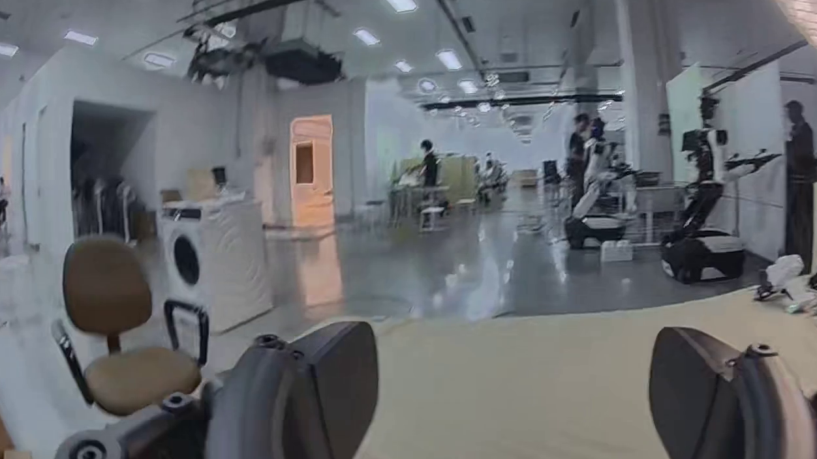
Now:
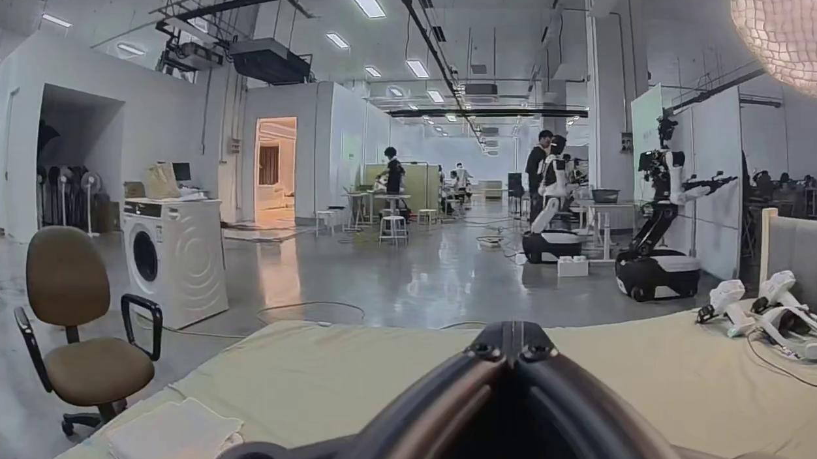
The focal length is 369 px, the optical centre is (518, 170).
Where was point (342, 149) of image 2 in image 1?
[377, 145]
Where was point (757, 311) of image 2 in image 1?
[814, 286]
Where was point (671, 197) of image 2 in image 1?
[715, 177]
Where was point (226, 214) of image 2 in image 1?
[266, 215]
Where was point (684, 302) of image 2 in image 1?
[732, 282]
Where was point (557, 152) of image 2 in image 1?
[597, 136]
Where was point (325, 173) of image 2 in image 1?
[361, 170]
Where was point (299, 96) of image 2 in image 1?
[332, 95]
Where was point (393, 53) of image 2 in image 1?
[423, 46]
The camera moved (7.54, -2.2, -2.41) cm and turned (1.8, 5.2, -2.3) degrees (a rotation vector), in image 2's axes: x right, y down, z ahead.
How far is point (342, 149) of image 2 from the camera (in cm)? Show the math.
Match in image 1: (377, 145)
Lens distortion: too large to triangulate
Estimated depth ≈ 672.1 cm
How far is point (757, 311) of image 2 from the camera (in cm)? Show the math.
Match in image 1: (814, 286)
Lens distortion: too large to triangulate
Estimated depth ≈ 113.0 cm
